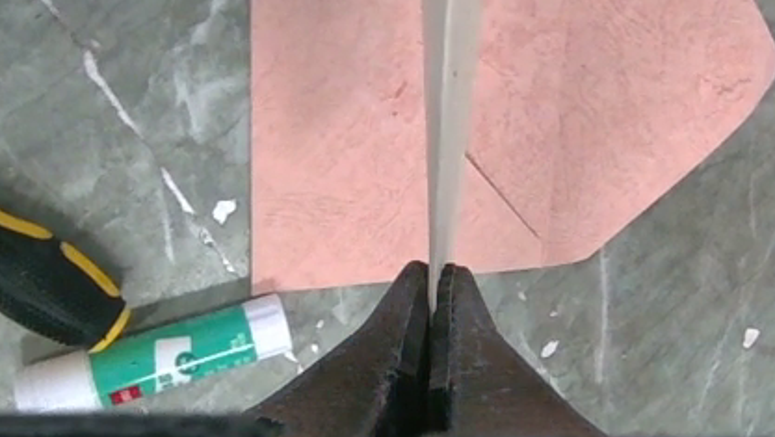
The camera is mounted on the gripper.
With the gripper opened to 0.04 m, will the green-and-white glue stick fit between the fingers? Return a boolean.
True
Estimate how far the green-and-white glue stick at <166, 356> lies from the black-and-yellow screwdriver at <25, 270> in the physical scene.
0.049 m.
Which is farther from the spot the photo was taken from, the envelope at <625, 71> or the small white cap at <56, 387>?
The envelope.
